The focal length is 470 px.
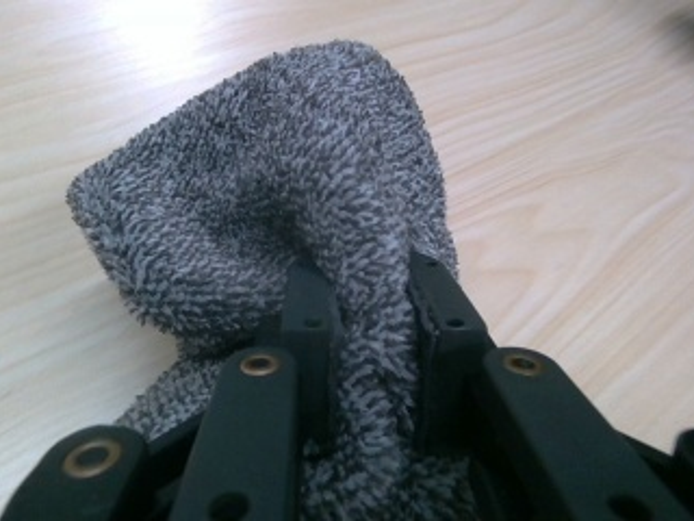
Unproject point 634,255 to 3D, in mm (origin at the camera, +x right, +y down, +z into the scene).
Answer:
(125, -2, 213)

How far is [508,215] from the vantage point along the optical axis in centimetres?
20.7

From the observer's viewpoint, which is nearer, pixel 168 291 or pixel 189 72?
pixel 168 291

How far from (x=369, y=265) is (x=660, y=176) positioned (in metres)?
0.234

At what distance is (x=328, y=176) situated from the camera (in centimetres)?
7.9

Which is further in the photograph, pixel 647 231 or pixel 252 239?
pixel 647 231

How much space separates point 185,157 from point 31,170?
10.6 centimetres

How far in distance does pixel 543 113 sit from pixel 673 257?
9.2 centimetres

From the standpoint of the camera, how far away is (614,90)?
0.277 m

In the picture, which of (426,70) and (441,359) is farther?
(426,70)

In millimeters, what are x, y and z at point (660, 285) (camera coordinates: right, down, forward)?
(133, 11, 208)

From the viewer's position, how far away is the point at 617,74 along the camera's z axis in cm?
28.6

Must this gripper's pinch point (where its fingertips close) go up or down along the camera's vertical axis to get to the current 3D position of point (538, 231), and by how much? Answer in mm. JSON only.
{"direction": "up", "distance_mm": 20}

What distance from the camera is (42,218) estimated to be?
154 mm

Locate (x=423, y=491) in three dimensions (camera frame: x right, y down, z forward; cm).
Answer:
(1.2, 3.5, 7.3)

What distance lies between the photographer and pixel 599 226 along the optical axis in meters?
0.217

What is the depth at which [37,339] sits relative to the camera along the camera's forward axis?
0.135 meters

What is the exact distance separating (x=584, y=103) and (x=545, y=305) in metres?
0.138

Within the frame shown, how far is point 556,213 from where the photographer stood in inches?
8.45

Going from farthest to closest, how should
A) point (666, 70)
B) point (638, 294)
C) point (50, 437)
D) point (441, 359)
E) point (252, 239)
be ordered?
point (666, 70) → point (638, 294) → point (50, 437) → point (252, 239) → point (441, 359)

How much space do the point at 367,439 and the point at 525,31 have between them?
29.4 centimetres

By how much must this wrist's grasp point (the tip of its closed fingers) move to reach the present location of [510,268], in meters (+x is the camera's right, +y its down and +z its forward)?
(0.063, -0.005, 0.079)

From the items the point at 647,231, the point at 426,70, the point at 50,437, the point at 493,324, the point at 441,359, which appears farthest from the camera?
the point at 426,70

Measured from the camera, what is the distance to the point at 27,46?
7.44 inches

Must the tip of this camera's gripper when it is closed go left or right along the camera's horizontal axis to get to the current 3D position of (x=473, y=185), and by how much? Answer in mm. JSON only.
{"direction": "right", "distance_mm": 53}

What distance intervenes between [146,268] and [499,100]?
215 millimetres

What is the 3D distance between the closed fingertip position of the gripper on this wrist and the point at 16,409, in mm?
101
